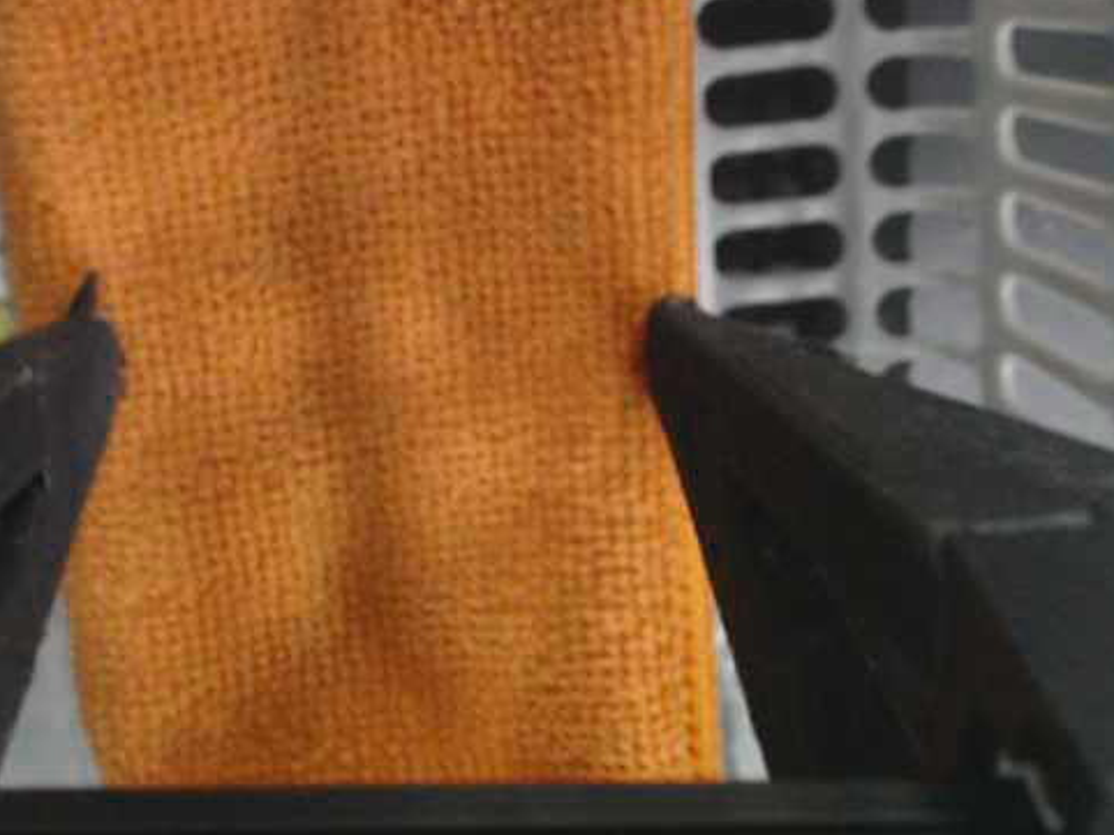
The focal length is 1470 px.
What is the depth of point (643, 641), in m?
0.150
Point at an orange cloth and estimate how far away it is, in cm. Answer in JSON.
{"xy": [338, 75], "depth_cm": 14.3}
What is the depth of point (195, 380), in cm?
15.5
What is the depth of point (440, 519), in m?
0.149
